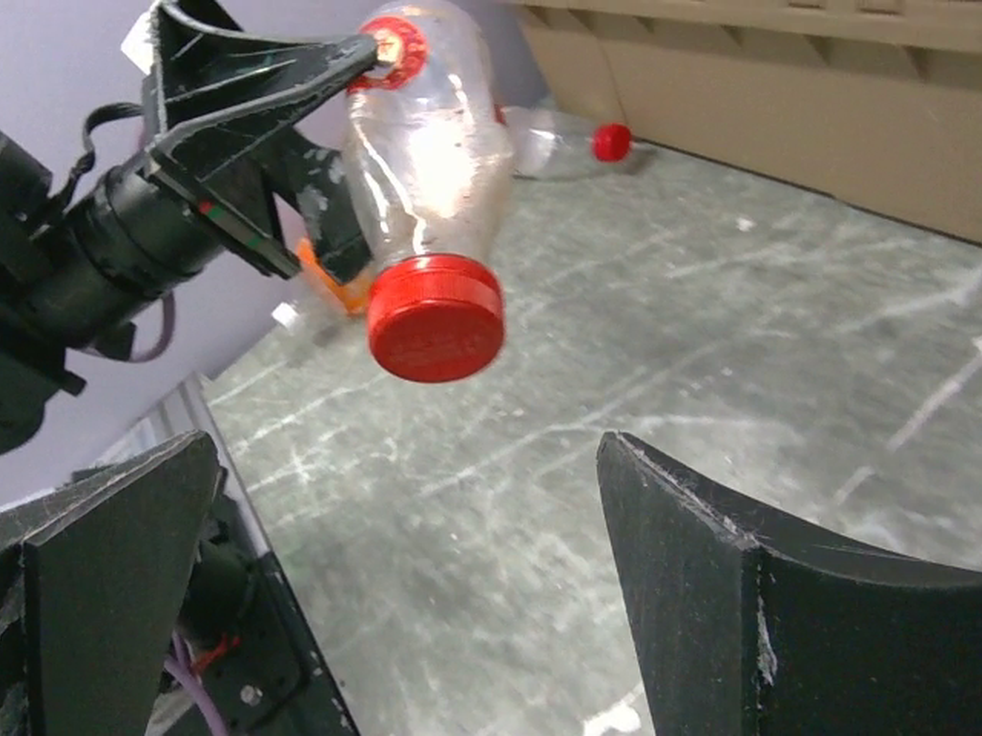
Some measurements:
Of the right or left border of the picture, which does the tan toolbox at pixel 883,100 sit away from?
Left.
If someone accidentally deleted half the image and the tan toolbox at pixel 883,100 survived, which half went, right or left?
Left.
